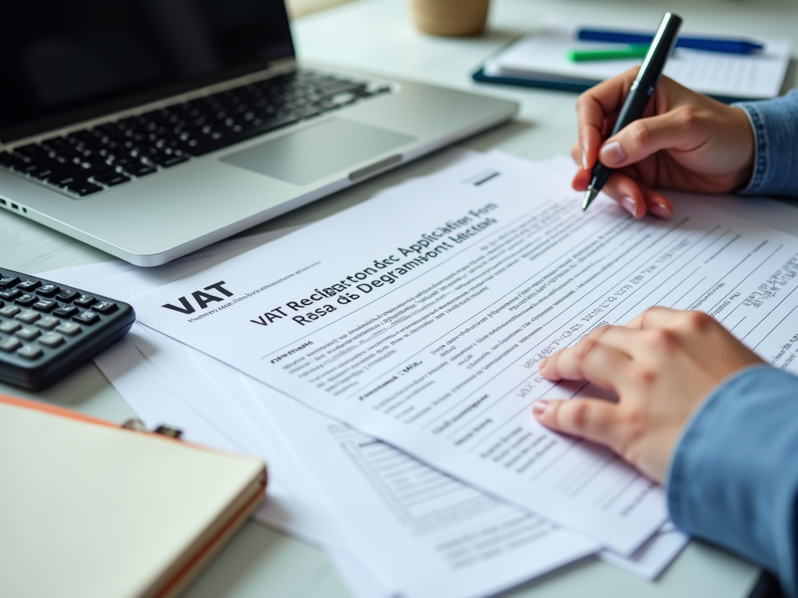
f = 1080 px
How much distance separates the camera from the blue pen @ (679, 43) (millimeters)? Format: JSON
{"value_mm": 780}
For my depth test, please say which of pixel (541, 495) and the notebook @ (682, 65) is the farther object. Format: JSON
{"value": "notebook @ (682, 65)"}
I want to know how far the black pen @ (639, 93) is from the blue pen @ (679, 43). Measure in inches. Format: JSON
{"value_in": 8.4}
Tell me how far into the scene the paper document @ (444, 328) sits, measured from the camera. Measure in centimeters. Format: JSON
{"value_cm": 48.9}
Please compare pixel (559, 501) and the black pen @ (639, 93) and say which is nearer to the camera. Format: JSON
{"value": "pixel (559, 501)"}
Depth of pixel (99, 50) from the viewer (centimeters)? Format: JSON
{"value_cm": 63.2}
